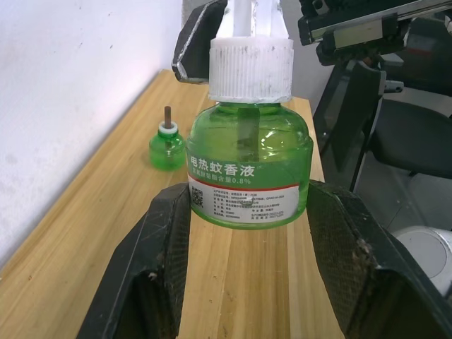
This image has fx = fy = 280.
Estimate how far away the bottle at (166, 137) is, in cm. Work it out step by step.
Real span ≈ 3.3 cm
Opposite edges: (151, 139), (182, 137)
Span in pixels = √((182 - 151)² + (139 - 137)²) = 31 px
Depth = focal length · real span / span in pixels = 280 · 3.3 / 31 = 29.8 cm
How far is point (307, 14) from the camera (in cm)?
11.4
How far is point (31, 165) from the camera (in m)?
0.251
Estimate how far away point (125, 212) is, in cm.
27.6
